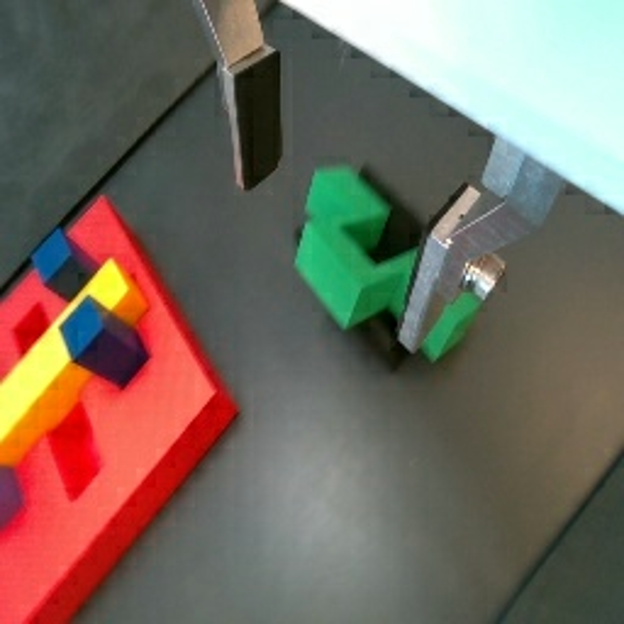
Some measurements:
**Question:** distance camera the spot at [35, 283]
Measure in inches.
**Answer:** ~15.4 in

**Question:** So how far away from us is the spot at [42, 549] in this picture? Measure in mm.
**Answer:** ~299 mm

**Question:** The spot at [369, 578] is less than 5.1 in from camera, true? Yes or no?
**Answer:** no

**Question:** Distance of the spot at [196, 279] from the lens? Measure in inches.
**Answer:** ~16.3 in

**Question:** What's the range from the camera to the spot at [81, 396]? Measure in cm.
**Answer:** ~33.5 cm

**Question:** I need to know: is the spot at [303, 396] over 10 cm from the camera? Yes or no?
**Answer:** yes

